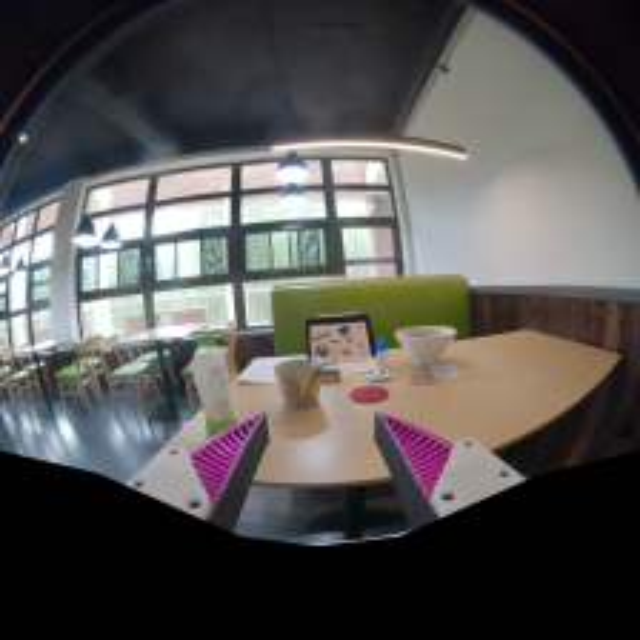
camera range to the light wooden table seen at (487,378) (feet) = 1.7
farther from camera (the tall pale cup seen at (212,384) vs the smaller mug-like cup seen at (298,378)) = smaller mug-like cup
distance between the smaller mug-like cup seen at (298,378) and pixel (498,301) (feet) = 4.3
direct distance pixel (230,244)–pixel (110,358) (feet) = 8.2
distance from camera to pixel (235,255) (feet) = 10.6
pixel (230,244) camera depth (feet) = 10.5
